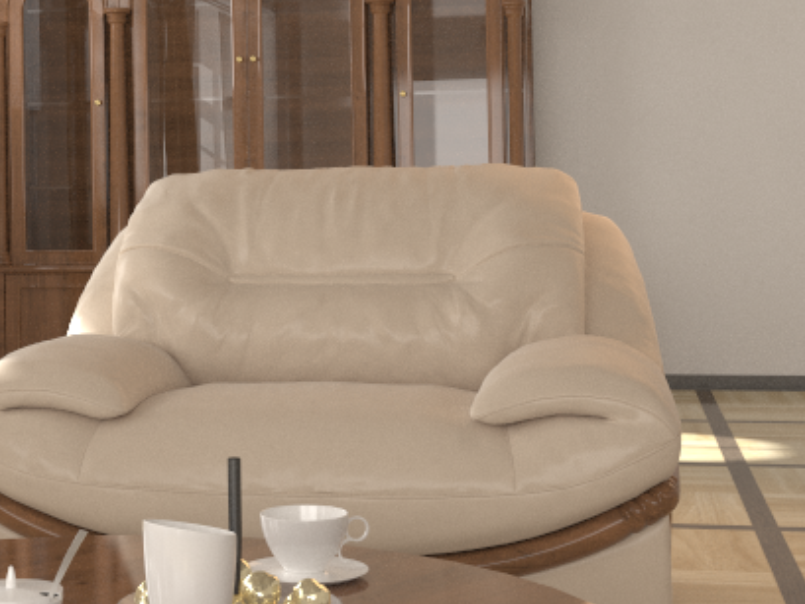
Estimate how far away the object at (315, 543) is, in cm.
205.6
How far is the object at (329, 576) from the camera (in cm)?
205.8
